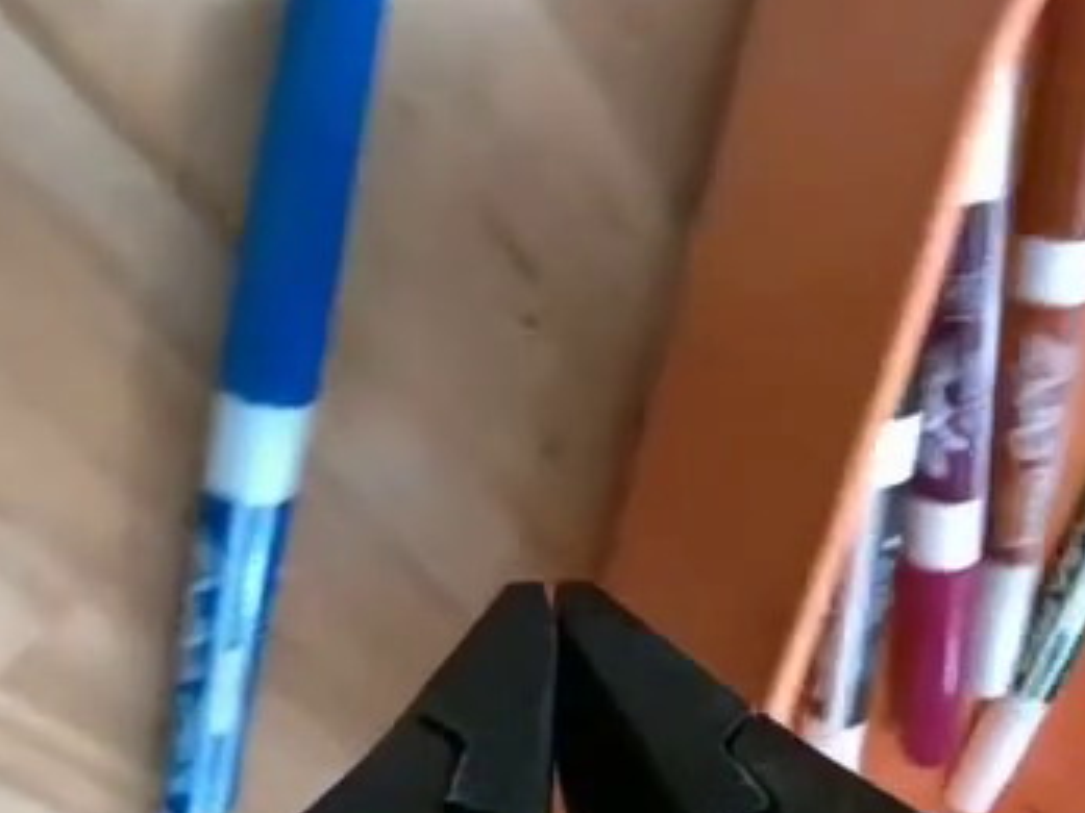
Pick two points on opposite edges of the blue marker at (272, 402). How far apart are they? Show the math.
Physical size ≈ 1.1 cm
Edges: (221, 393), (310, 409)
Size in pixels = √((310 − 221)² + (409 − 393)²) = 90 px
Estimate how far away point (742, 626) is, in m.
0.116
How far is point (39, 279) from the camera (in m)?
0.110
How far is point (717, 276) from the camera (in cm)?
13.0
